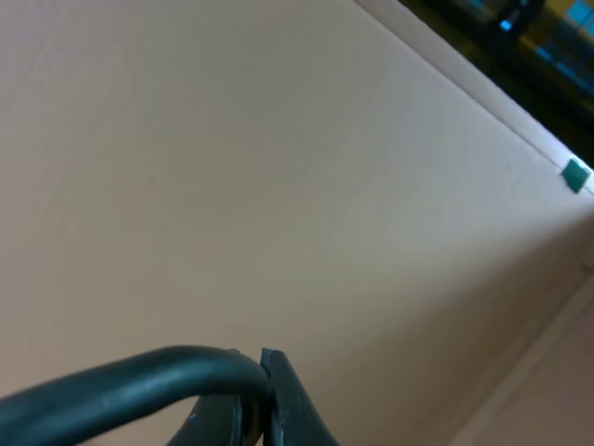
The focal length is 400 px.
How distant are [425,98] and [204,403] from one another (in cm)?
56.1

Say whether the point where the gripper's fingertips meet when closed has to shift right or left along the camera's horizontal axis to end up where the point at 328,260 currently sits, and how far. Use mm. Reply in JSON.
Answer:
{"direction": "right", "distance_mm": 54}

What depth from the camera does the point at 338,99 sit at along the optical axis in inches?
20.84

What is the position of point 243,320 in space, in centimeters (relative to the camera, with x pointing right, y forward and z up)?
(-8.1, 58.9, -14.4)

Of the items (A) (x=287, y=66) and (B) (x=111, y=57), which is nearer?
(B) (x=111, y=57)

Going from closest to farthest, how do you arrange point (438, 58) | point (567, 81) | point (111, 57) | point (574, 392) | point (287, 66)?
point (111, 57) < point (287, 66) < point (438, 58) < point (574, 392) < point (567, 81)

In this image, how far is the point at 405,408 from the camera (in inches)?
27.94

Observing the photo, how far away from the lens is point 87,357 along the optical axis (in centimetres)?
55.0

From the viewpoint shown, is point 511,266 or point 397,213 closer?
point 397,213

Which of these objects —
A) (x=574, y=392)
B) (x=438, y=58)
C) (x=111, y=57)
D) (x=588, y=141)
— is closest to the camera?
(x=111, y=57)

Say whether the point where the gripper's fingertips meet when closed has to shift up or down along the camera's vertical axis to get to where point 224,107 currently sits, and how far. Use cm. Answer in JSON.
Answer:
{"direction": "up", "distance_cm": 18.0}

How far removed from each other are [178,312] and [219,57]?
34.9 centimetres

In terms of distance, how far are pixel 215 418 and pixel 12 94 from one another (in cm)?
52.5

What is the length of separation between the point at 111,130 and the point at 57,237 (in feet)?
0.520

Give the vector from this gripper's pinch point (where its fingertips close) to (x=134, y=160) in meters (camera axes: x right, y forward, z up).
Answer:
(-0.196, 0.394, 0.114)

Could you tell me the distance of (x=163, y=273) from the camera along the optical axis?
0.540 metres

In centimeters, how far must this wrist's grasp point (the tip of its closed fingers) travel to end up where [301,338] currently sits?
54.6

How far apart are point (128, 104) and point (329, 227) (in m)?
0.312

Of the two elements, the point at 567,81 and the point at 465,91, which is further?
the point at 567,81

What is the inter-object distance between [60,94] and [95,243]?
190 millimetres

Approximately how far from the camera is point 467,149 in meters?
0.595

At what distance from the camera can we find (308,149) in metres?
0.538

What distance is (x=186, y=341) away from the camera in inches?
22.76

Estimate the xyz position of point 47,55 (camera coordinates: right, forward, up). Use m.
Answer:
(-0.288, 0.433, 0.194)

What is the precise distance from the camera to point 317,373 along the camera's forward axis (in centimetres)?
64.7

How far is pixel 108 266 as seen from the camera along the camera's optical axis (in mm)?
520

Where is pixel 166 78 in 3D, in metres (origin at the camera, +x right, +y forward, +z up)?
(-0.158, 0.470, 0.175)
